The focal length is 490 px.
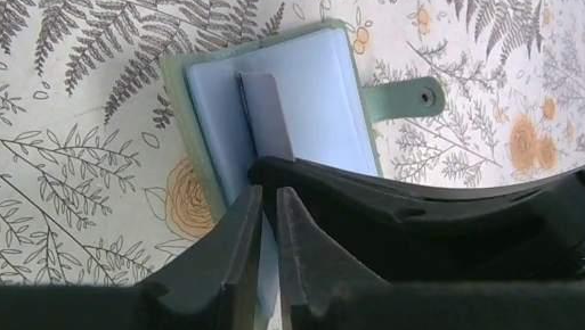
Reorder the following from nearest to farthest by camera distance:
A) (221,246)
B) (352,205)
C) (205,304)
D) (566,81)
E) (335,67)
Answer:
(205,304)
(221,246)
(352,205)
(335,67)
(566,81)

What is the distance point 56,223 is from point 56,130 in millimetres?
35

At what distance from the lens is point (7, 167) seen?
171 mm

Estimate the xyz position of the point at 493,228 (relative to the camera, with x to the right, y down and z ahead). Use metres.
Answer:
(0.047, 0.015, 0.118)

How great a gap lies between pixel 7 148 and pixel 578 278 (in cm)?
17.7

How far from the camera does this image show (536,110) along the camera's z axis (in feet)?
1.355

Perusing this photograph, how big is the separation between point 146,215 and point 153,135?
0.033 m

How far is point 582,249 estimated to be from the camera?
0.102 m

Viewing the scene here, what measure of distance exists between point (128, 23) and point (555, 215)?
168 mm

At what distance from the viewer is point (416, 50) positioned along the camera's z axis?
31.3cm

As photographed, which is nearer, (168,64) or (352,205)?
(352,205)

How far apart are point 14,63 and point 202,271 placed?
0.132m

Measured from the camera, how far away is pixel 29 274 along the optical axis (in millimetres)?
177

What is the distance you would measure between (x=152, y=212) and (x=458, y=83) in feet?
0.771

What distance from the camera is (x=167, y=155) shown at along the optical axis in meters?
0.209

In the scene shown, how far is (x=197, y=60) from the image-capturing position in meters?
0.192

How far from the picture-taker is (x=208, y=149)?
18.9 centimetres

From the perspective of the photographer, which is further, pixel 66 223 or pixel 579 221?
pixel 66 223

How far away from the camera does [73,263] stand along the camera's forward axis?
7.34 inches

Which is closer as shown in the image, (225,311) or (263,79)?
(225,311)

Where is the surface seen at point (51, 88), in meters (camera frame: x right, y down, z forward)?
(-0.090, -0.029, 0.179)

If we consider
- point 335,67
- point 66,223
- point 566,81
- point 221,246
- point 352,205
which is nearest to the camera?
point 221,246

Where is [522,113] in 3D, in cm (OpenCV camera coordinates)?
(18.6, -4.2, 39.9)
